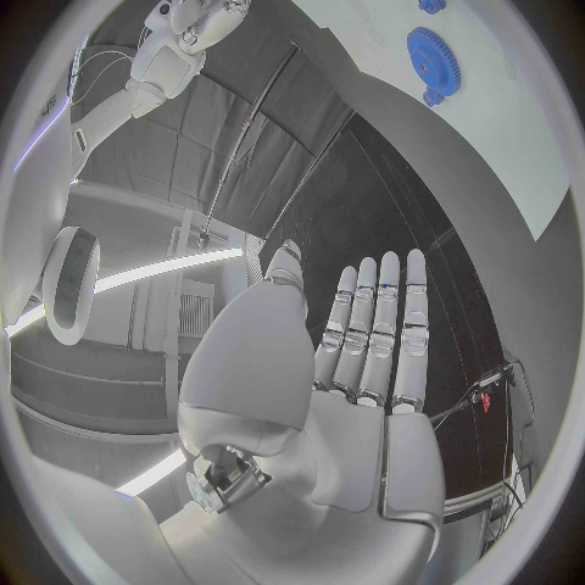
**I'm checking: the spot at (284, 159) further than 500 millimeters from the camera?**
Yes

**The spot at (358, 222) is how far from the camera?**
700 millimeters

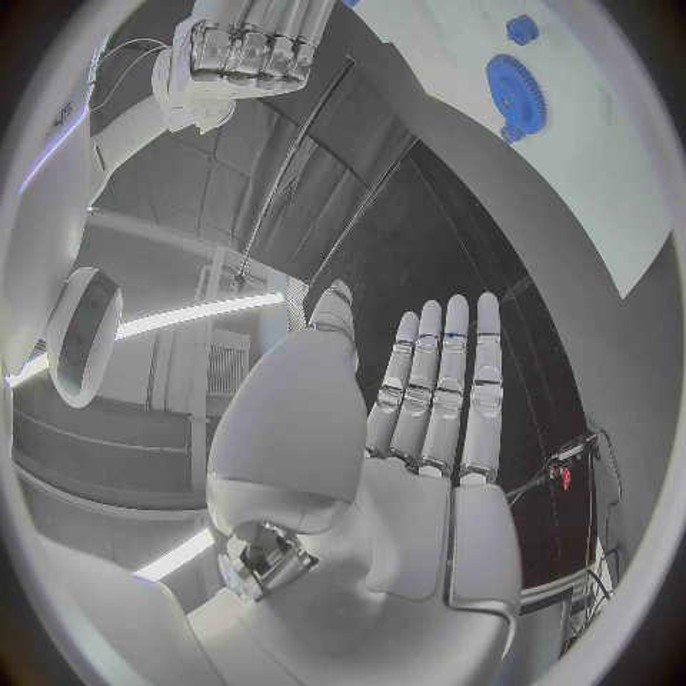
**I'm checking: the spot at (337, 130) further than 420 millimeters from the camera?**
Yes

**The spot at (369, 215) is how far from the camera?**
915 millimeters

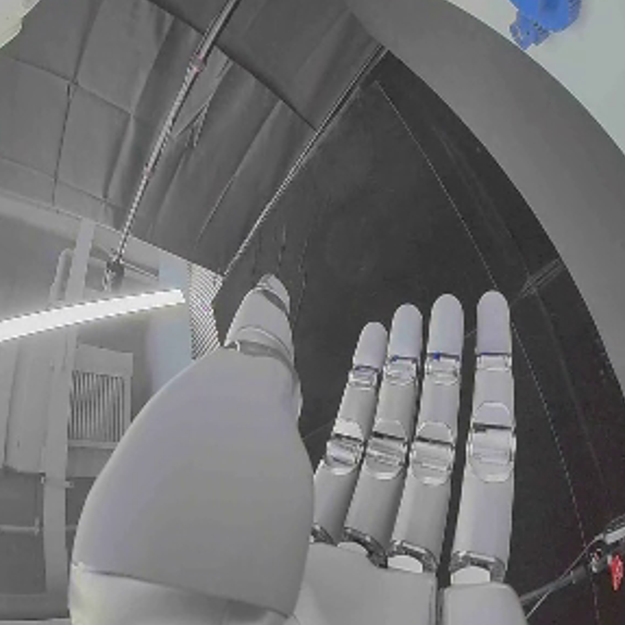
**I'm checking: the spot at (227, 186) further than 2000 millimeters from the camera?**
No

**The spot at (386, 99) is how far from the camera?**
819 millimeters

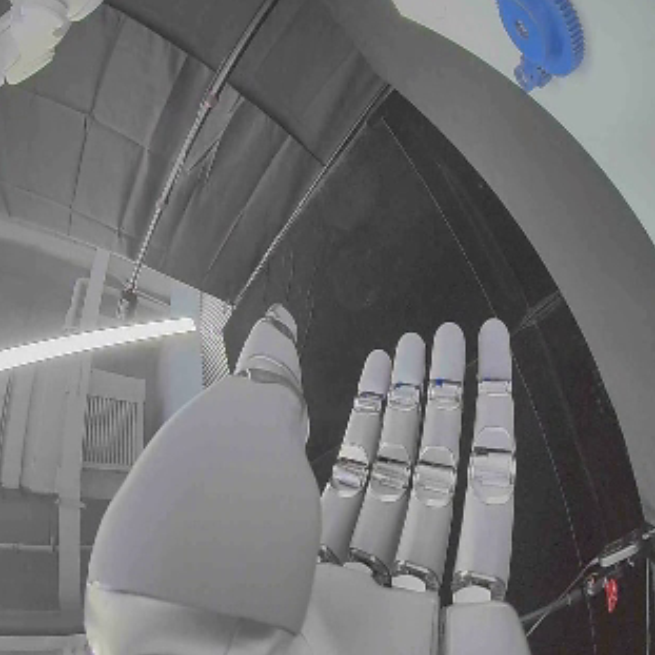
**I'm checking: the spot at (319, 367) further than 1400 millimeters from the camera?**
No

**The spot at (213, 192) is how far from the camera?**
1100 millimeters

